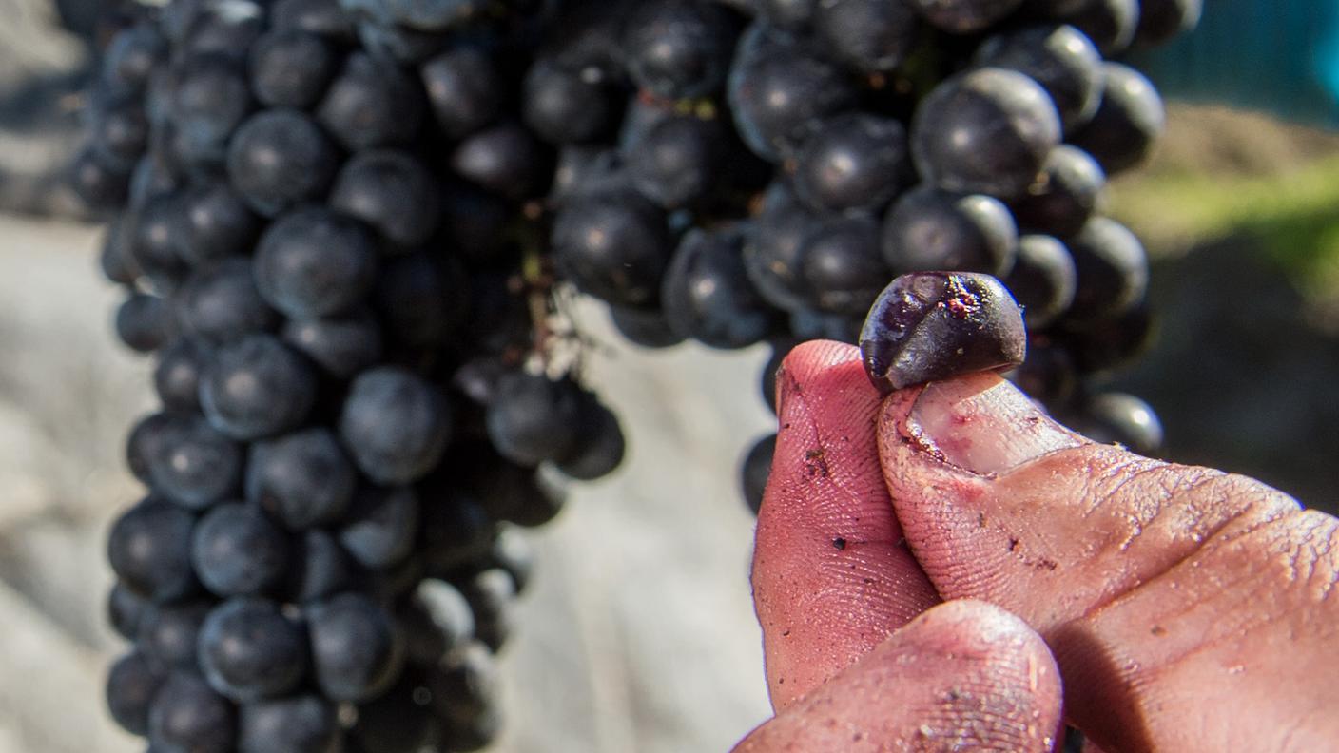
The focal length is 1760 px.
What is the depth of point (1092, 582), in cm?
13.7
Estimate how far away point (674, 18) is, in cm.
19.9
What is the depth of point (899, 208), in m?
0.186
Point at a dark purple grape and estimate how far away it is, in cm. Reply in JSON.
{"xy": [941, 328], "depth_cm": 14.3}
